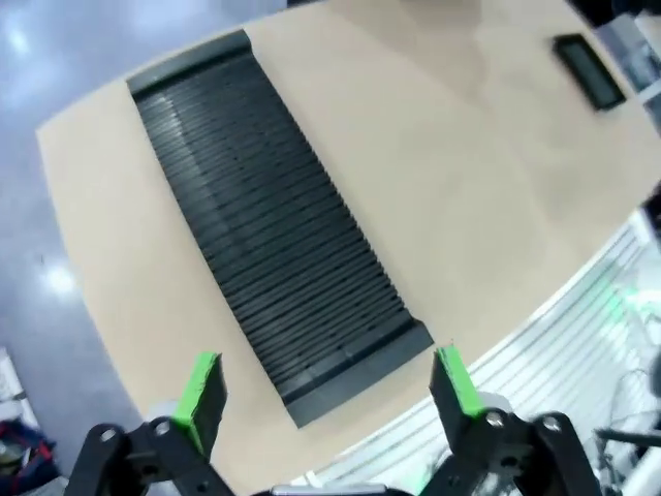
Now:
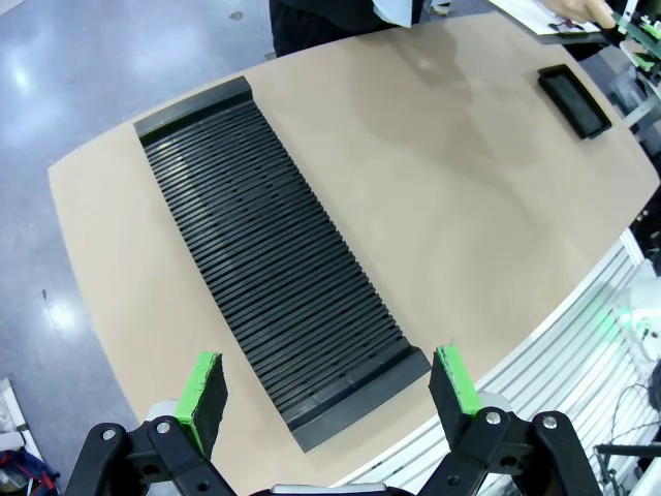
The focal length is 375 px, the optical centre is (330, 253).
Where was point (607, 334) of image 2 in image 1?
[612, 315]
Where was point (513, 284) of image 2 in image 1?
[522, 257]
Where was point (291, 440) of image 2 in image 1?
[286, 415]
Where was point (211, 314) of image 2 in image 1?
[203, 280]
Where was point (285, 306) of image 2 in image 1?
[281, 272]
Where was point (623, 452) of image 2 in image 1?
[621, 438]
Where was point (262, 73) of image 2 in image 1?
[263, 26]
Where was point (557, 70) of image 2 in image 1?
[572, 39]
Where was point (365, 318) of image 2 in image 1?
[365, 288]
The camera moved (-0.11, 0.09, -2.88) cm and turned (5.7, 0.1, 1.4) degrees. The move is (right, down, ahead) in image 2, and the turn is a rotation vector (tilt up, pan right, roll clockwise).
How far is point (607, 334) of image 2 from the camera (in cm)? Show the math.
In image 1: (612, 315)
Lens distortion: too large to triangulate
Depth ≈ 69.6 cm
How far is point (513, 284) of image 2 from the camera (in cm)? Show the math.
In image 1: (522, 257)
Lens distortion: too large to triangulate
Depth ≈ 52.4 cm
